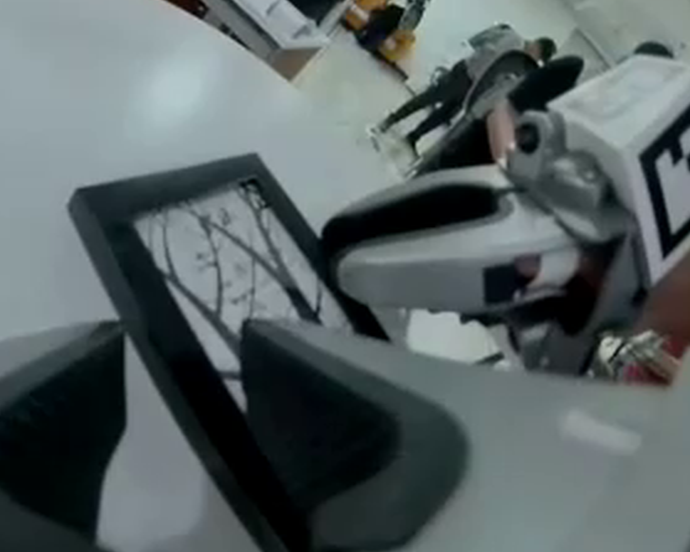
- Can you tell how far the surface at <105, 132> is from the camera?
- 0.145 meters.
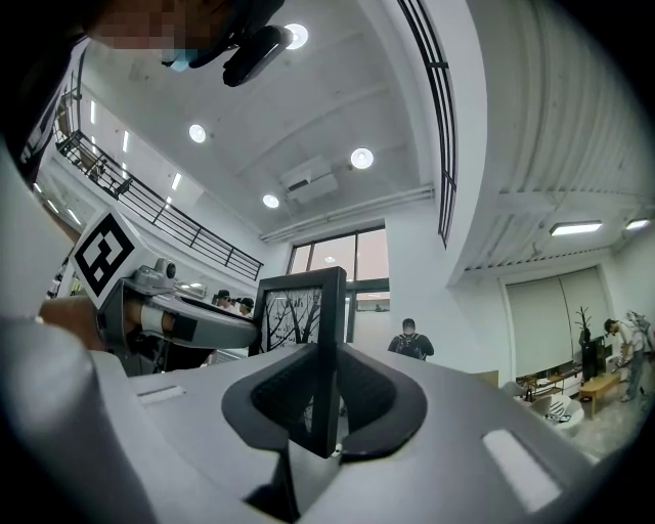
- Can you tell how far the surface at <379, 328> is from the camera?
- 3.265 meters.
